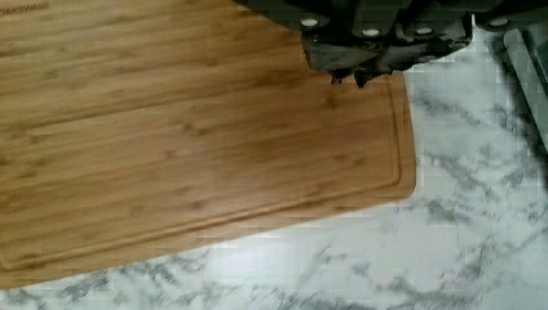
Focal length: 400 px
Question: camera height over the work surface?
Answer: About 0.393 meters.

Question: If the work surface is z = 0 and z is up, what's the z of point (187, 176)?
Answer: About 0.017 meters.

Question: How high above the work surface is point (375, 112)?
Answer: About 0.018 meters.

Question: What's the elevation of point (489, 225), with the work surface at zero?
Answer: About 0.000 meters.

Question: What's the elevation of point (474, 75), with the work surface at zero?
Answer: About 0.000 meters.

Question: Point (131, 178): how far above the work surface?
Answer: About 0.016 meters.

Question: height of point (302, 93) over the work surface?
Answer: About 0.017 meters.

